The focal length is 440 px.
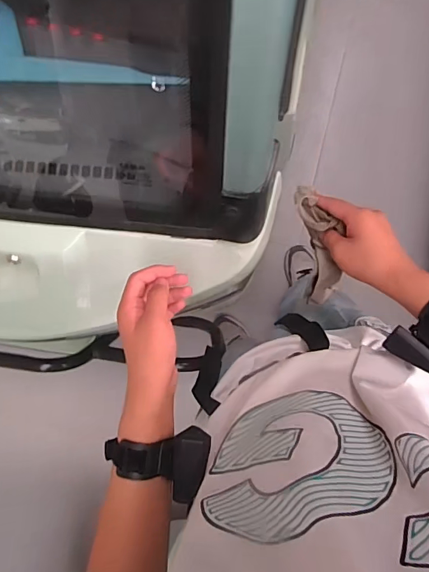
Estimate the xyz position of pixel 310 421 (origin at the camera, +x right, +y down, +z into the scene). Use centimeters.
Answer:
(8.9, 12.5, 39.6)

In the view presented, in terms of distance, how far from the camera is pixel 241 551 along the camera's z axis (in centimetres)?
29.7

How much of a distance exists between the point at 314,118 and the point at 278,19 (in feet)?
3.645

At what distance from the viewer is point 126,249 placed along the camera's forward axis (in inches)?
21.37

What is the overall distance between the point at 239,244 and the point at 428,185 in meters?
1.040

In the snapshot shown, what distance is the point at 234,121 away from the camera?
0.374m

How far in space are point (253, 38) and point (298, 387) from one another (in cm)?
33.6

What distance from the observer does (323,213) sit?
52.3 centimetres

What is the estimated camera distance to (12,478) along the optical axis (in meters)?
1.837

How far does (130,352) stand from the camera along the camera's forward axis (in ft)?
1.439

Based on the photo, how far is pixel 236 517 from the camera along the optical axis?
0.332 metres

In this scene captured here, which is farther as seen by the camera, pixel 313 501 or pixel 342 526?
pixel 313 501

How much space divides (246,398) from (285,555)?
0.751ft

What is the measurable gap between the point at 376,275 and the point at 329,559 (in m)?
0.295

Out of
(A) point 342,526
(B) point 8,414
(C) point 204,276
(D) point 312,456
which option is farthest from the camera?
(B) point 8,414

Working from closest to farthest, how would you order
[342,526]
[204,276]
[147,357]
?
[342,526], [147,357], [204,276]

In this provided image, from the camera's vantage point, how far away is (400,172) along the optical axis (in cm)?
138.5

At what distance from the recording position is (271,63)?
0.336 m

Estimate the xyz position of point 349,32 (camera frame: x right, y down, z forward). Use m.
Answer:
(0.390, -0.731, 1.305)

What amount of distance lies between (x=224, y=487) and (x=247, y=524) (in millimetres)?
62

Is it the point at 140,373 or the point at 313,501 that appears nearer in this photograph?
the point at 313,501

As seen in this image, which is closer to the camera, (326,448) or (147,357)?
(326,448)

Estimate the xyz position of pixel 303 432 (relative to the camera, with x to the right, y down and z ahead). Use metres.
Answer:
(0.079, 0.131, 0.382)
